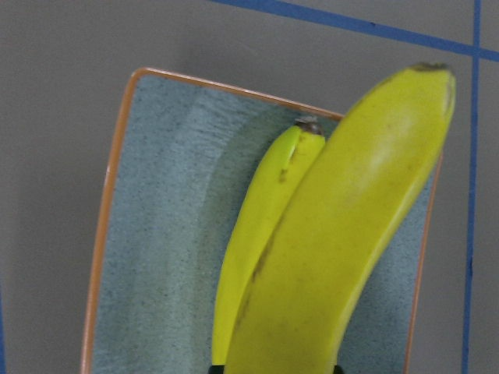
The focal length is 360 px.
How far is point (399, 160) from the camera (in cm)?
11.5
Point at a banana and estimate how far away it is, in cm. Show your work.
Pixel: (347, 208)
Edge pixels: (292, 198), (387, 245)
Apparent size = sqrt((387 - 292)**2 + (245 - 198)**2) = 106 px
Real size ~ 3.4 cm
Distance from the camera = focal length * real size / apparent size = 360 * 3.4 / 106 = 11.5 cm
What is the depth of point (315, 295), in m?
0.112
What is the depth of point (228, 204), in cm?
17.5
